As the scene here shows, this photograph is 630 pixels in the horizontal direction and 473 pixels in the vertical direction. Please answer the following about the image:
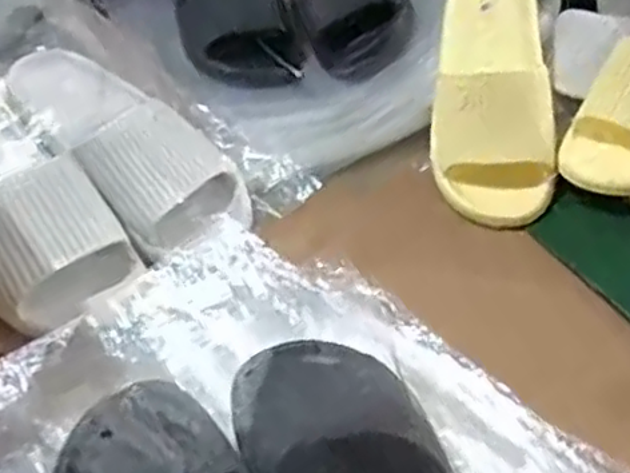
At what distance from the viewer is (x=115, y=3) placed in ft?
3.511

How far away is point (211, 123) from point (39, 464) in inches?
13.57

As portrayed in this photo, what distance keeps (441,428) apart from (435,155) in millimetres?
284

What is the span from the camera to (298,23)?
88.2 cm

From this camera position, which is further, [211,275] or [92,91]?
[92,91]

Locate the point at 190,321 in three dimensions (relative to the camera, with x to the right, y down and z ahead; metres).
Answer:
(-0.093, 0.063, 0.610)

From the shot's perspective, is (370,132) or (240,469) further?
(370,132)

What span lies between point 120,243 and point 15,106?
0.191m

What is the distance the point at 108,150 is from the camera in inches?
26.80

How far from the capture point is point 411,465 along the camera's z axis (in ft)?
1.497

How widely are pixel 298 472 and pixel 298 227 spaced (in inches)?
11.20

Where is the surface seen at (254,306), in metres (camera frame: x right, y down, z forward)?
(-0.045, 0.052, 0.611)

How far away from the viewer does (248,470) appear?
44.5 cm

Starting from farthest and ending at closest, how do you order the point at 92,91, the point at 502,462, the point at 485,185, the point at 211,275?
the point at 92,91 → the point at 485,185 → the point at 211,275 → the point at 502,462

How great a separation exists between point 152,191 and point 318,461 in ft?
1.037

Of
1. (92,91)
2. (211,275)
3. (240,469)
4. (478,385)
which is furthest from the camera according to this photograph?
(92,91)

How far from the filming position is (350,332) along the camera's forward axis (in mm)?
594

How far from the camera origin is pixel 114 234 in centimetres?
67.1

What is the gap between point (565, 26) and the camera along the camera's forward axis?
792 millimetres

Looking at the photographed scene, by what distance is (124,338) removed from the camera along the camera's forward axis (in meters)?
0.604

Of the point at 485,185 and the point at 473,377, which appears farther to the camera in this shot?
the point at 485,185

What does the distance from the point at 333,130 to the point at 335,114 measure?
25 millimetres

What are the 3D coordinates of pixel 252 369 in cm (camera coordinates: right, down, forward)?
(-3.8, 8.1, 50.3)
